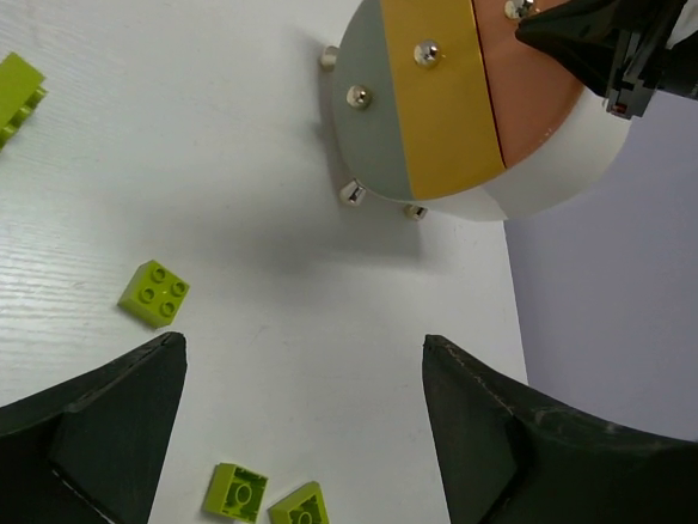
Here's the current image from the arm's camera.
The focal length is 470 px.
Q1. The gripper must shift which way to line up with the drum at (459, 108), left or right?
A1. right

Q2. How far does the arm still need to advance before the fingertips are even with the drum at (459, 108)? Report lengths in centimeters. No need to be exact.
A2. 27

